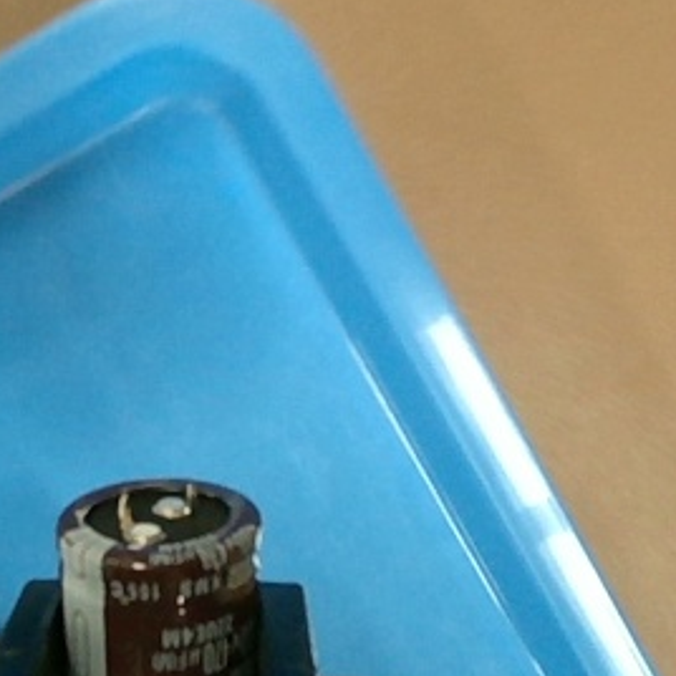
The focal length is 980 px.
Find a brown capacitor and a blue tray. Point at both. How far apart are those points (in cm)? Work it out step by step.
Brown capacitor: pixel (165, 609), depth: about 13.1 cm
Blue tray: pixel (417, 321), depth: about 21.4 cm
Gap across the image: about 6.3 cm
Depth gap = 21.4 - 13.1 = 8.3 cm
Distance = sqrt(gap across the image^2 + depth gap^2) = sqrt(6.3^2 + 8.3^2) = 10.4 cm
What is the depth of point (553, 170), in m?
0.24
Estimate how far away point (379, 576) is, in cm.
25.6
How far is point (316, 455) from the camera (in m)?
0.25
